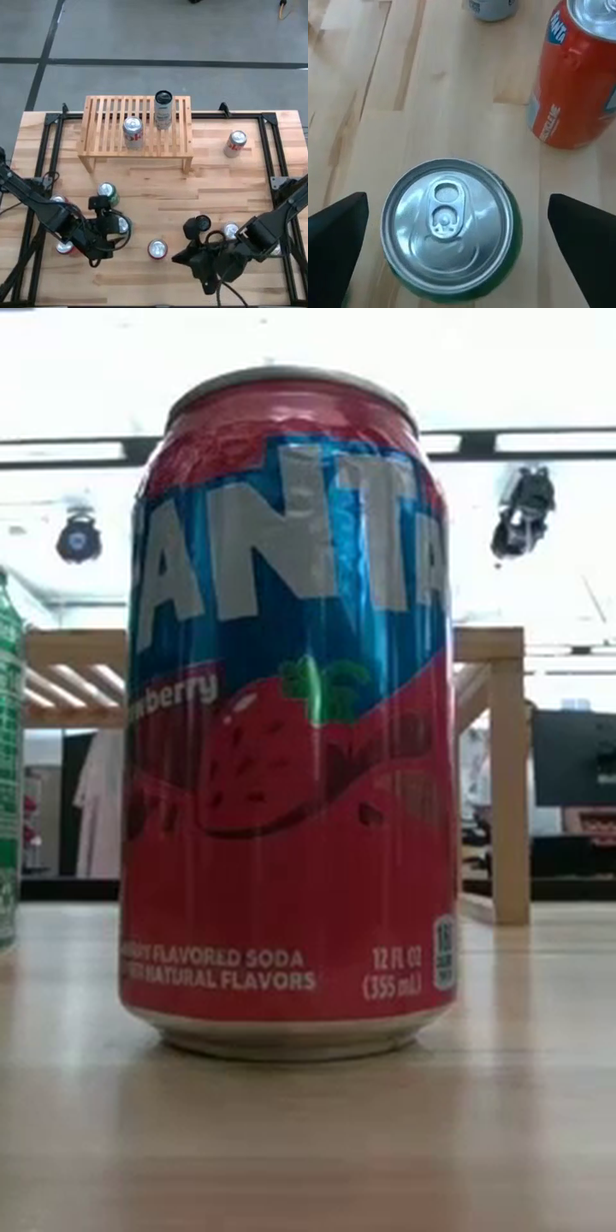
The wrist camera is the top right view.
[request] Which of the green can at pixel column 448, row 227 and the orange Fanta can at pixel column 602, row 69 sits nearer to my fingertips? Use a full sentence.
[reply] The fingertips lie closer to one of the green can at pixel column 448, row 227 and the orange Fanta can at pixel column 602, row 69: the green can.
